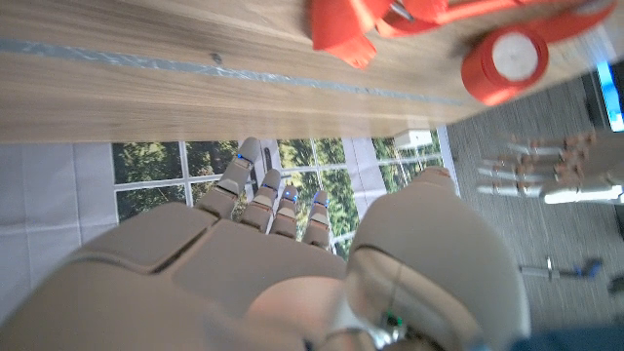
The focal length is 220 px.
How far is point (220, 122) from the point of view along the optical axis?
1.354ft

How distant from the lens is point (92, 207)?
14.88 inches

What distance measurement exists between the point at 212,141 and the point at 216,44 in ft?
1.009

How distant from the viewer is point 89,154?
15.27 inches

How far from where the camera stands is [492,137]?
1.652 metres

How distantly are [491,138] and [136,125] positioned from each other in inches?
82.91

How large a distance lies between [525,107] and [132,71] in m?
2.086

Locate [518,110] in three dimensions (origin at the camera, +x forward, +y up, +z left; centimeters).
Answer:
(151.2, 46.8, -141.1)

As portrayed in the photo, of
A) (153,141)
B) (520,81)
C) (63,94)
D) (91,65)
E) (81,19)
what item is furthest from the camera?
(153,141)

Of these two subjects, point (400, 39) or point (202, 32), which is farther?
point (400, 39)

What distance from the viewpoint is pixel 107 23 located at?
0.183 metres

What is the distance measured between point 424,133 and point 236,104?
73.2 centimetres

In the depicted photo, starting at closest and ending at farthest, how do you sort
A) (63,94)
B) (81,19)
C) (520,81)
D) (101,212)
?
(81,19)
(63,94)
(520,81)
(101,212)

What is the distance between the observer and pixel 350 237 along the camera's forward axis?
645 mm

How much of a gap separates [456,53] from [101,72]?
469mm

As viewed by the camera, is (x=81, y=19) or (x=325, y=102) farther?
(x=325, y=102)

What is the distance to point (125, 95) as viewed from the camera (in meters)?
0.277

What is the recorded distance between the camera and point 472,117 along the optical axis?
1.745 metres

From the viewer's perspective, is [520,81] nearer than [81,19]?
No

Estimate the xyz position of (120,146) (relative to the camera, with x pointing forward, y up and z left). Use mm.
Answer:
(412, 64, 372)

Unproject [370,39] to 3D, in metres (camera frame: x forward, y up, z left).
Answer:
(0.268, 0.164, -0.068)

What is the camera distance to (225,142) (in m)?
0.514

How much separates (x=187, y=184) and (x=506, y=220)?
2.104 m
